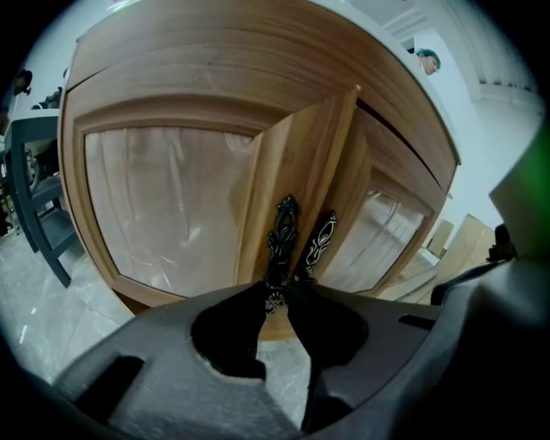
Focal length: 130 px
* **the surface at column 307, row 142 camera range:** 9.2 cm
